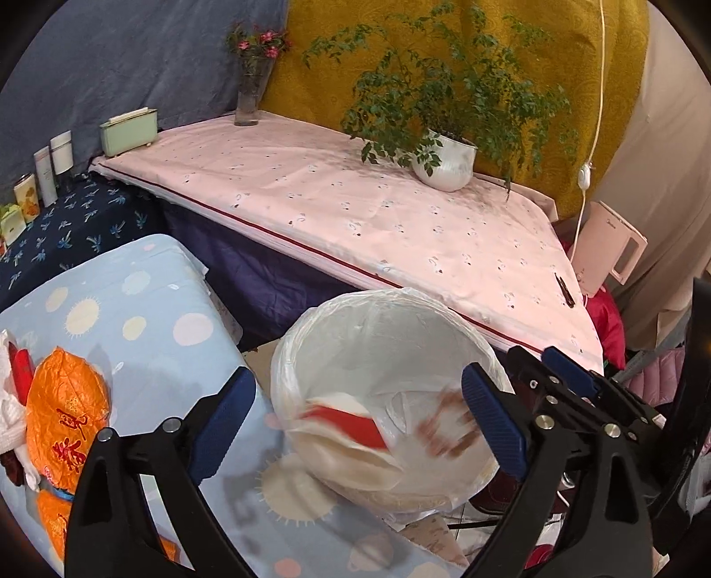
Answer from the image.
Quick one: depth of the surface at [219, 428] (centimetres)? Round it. 8 cm
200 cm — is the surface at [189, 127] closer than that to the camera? Yes
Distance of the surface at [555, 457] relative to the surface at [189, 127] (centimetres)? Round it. 113 cm
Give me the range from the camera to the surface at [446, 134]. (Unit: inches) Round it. 23 in
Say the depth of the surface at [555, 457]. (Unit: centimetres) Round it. 5 cm
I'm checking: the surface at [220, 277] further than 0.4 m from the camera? Yes
